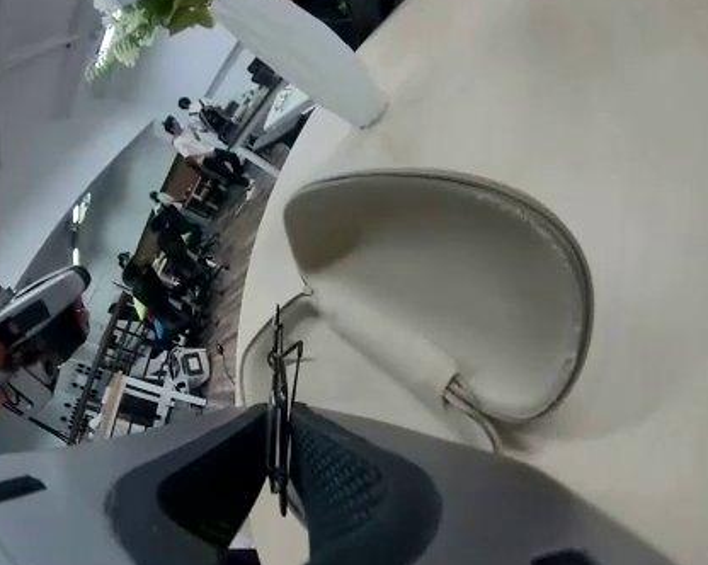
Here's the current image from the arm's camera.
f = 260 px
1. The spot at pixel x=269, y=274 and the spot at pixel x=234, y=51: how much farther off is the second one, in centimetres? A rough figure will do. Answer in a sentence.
In this image, the spot at pixel x=234, y=51 is behind the spot at pixel x=269, y=274 by roughly 252 centimetres.
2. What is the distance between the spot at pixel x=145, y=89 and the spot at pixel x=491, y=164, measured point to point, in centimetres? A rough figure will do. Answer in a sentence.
The real-world distance between the spot at pixel x=145, y=89 and the spot at pixel x=491, y=164 is approximately 540 centimetres.
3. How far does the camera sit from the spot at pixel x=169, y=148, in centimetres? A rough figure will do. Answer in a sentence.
The distance between the camera and the spot at pixel x=169, y=148 comes out to 374 centimetres.
